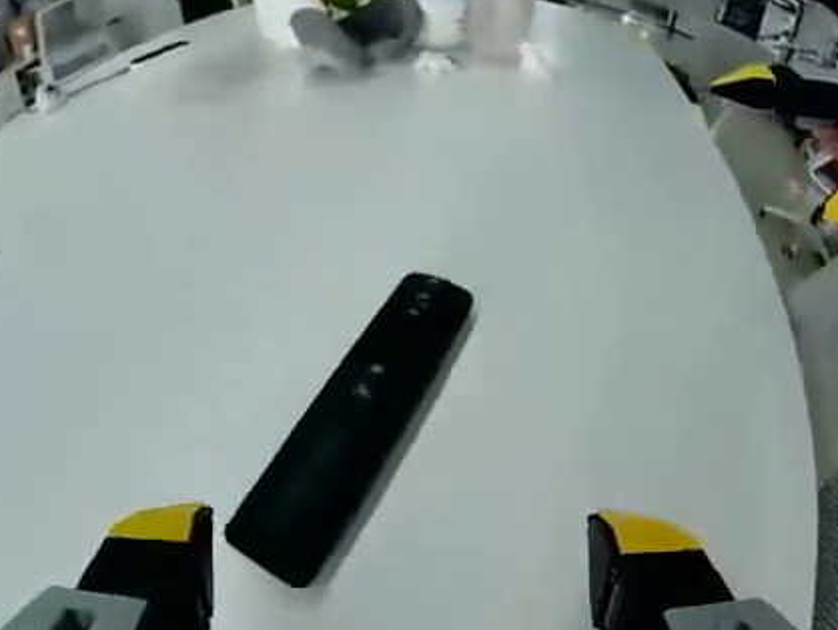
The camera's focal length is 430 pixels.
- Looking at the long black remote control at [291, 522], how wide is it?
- Roughly 3.7 centimetres.
